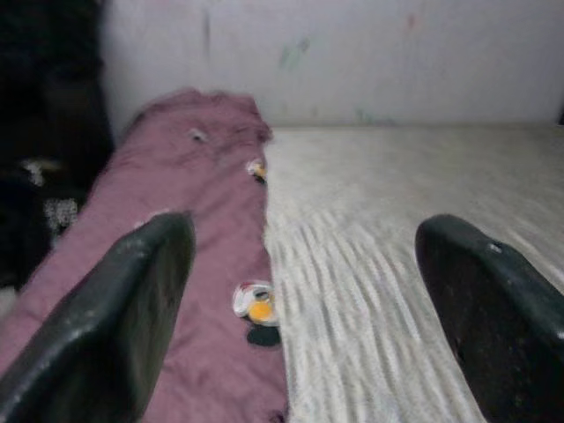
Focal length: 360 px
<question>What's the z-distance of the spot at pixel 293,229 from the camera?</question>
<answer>The spot at pixel 293,229 sits 0.792 m from the camera.</answer>
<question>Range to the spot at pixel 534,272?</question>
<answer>The estimated depth of the spot at pixel 534,272 from the camera is 0.067 m.</answer>
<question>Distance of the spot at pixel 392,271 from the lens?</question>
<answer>The spot at pixel 392,271 has a depth from the camera of 0.677 m.</answer>
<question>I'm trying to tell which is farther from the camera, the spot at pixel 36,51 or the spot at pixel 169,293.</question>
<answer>Comparing the spot at pixel 36,51 with the spot at pixel 169,293, the object at greater depth is the spot at pixel 36,51.</answer>
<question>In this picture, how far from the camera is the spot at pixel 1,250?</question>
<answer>Seen from the camera, the spot at pixel 1,250 lies at a depth of 1.116 m.</answer>
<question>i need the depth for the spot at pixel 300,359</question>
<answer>The spot at pixel 300,359 lies at roughly 0.514 m from the camera.</answer>
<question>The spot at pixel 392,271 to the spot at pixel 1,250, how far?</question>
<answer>The actual distance between the spot at pixel 392,271 and the spot at pixel 1,250 is close to 1.177 m.</answer>
